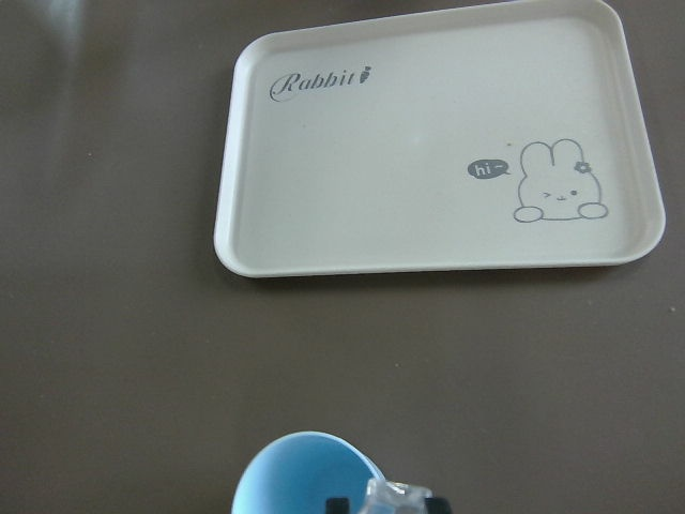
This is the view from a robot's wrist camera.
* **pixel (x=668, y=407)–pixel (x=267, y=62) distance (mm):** 392
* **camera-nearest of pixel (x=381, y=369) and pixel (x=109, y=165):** pixel (x=381, y=369)
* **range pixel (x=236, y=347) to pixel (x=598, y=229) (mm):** 258
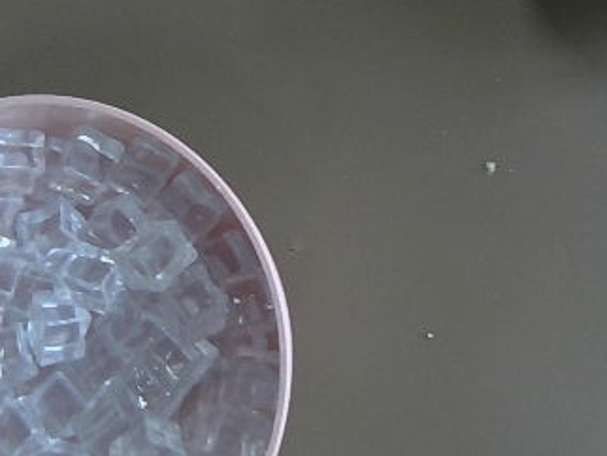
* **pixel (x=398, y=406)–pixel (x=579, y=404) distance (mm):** 81
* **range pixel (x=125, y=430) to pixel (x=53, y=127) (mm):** 130
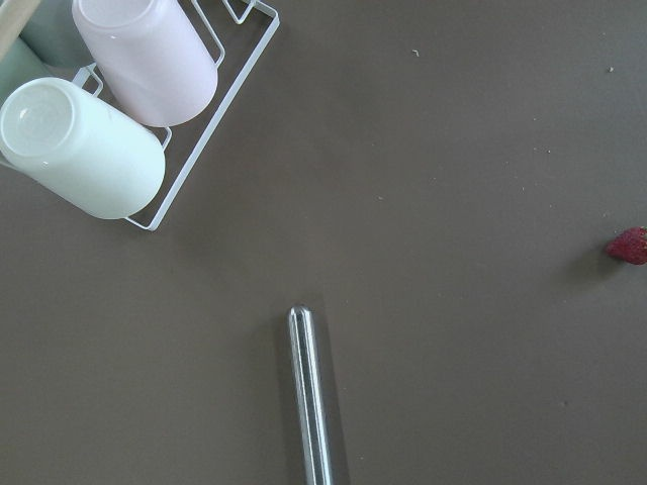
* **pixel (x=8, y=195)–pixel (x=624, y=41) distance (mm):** 580
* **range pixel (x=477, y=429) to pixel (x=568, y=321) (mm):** 122
